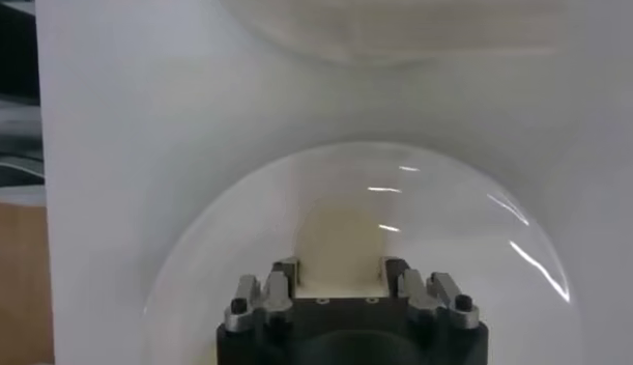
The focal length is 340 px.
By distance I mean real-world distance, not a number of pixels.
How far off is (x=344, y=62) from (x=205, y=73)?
9.9 centimetres

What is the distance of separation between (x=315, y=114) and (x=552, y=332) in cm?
24.4

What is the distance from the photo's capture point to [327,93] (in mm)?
248

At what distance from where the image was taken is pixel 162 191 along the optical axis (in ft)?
0.805

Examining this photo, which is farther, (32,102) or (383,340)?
(32,102)

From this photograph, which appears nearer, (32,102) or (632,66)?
(632,66)

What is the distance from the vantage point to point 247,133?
24.6cm

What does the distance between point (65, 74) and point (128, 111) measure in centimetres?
5.1

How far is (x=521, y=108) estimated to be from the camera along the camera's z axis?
25.2cm

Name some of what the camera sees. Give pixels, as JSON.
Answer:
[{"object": "bun", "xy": [340, 240]}]

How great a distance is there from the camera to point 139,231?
24.5cm

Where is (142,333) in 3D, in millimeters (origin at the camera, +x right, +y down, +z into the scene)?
(-126, 109, 246)

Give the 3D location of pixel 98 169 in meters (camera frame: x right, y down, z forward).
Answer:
(-0.154, -0.009, 0.244)

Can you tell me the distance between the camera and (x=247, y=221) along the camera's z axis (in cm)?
23.6

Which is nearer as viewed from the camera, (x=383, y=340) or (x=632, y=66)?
(x=383, y=340)

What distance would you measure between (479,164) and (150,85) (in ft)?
0.802

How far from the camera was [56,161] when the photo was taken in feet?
0.799

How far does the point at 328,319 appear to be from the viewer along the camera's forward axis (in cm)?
14.6
